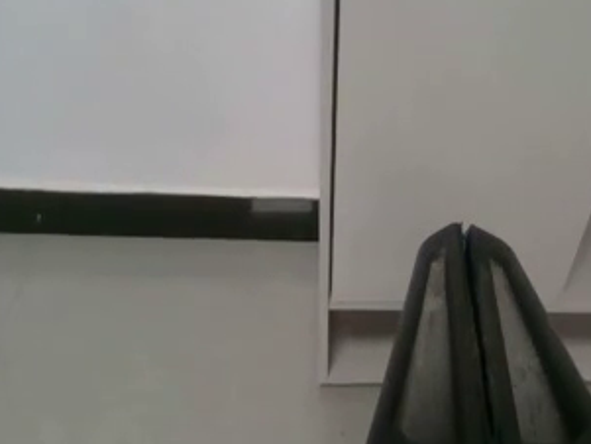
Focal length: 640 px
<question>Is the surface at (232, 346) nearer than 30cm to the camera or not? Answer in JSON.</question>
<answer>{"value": false}</answer>
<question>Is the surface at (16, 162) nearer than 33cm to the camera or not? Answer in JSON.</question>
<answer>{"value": false}</answer>
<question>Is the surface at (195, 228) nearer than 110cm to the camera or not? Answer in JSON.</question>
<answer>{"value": true}</answer>
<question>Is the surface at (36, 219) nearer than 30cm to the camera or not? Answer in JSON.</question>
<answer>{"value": false}</answer>
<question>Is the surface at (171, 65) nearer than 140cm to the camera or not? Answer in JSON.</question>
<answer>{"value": true}</answer>
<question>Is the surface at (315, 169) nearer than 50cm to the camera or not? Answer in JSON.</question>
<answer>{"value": false}</answer>
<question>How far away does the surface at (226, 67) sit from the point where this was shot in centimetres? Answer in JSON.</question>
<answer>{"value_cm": 66}</answer>
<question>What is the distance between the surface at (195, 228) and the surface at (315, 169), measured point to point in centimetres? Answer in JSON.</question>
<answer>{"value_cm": 16}</answer>
